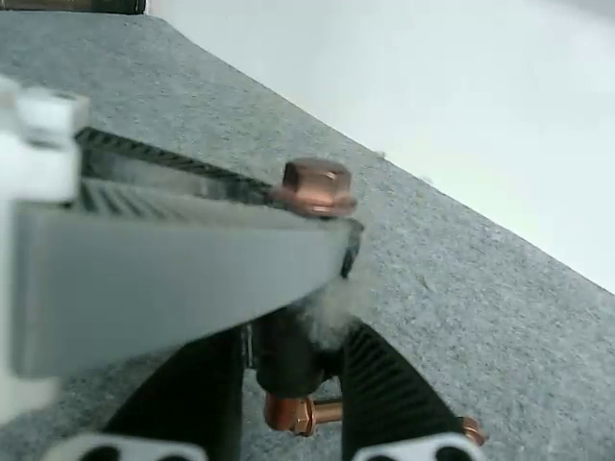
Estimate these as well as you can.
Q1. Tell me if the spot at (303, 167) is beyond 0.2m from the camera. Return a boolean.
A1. false

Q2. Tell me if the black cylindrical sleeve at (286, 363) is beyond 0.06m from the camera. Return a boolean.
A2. true

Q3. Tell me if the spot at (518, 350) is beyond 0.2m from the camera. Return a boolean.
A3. true

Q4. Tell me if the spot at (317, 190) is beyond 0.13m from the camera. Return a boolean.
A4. false

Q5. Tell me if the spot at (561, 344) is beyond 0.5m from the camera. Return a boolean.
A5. false

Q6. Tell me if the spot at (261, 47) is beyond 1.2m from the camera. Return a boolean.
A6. false

